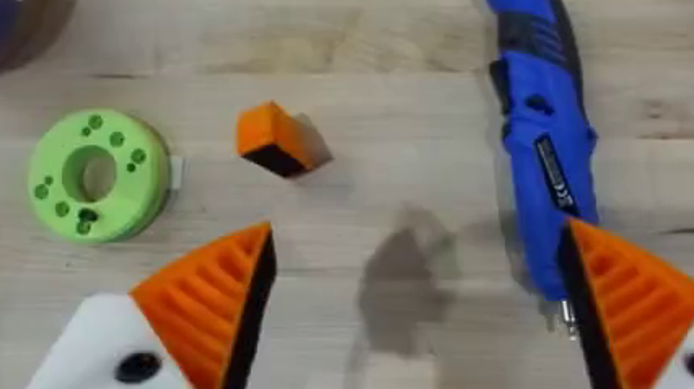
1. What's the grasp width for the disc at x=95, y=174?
Roughly 9.1 cm
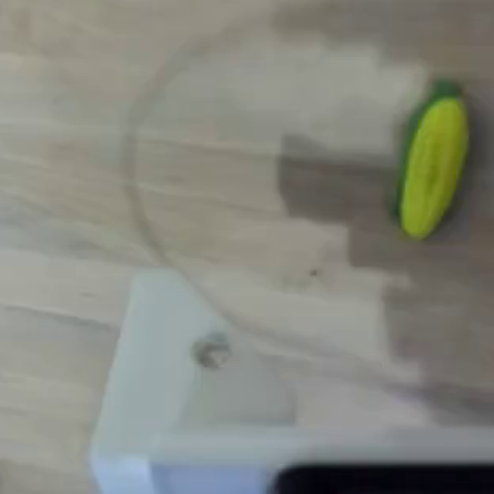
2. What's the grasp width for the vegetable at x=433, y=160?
Roughly 3.5 cm
